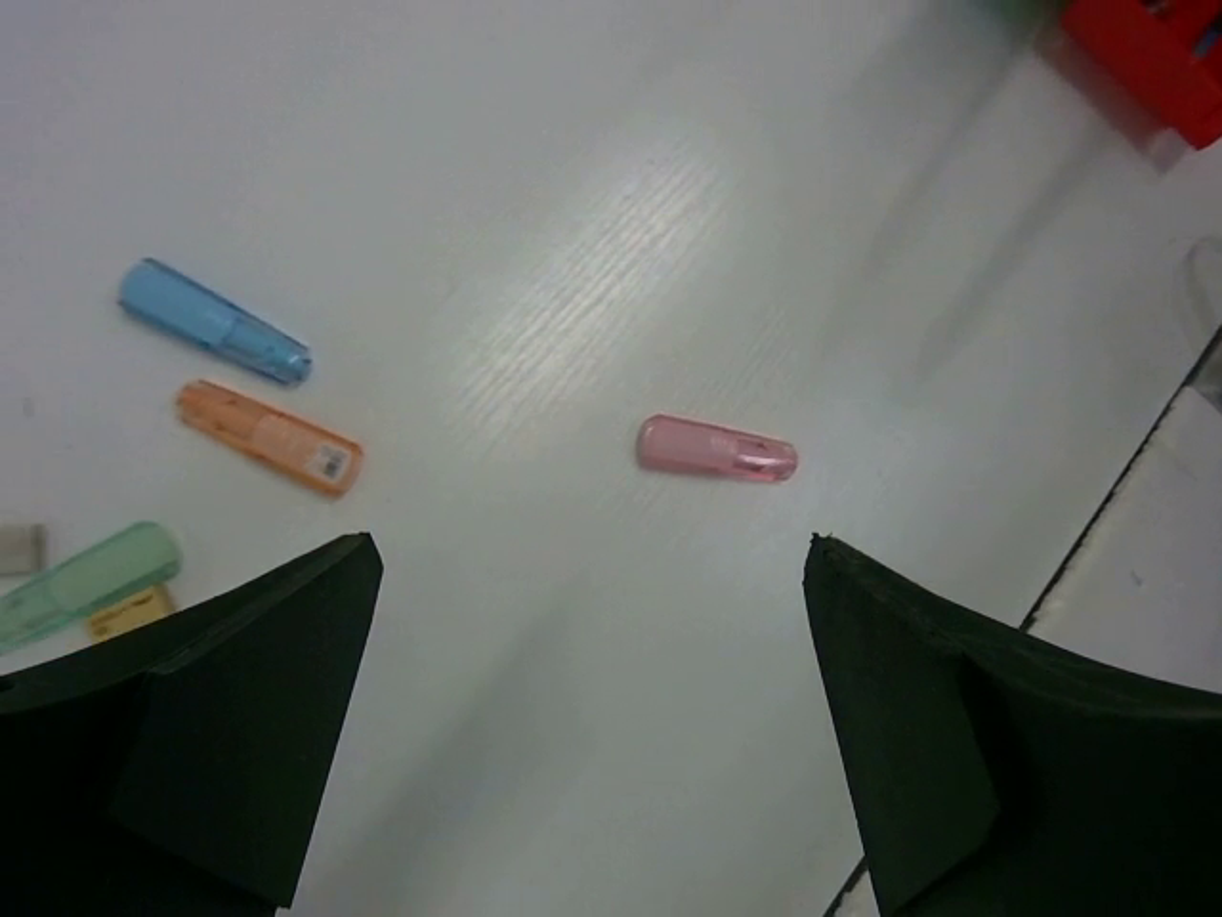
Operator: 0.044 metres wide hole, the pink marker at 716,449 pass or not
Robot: yes
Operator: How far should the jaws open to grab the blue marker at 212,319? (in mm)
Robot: 23 millimetres
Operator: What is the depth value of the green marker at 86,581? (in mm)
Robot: 320 millimetres
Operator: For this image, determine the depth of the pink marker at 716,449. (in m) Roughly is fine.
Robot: 0.39 metres
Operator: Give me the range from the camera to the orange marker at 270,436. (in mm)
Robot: 339 millimetres
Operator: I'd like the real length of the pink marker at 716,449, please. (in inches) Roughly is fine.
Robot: 3 inches
